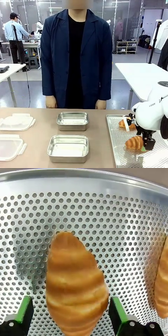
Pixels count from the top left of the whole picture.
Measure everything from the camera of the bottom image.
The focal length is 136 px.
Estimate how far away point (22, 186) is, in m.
0.122
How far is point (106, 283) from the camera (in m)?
0.173
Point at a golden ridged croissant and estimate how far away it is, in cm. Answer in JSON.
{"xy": [74, 296], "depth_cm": 12.1}
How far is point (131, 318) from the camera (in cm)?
9.7
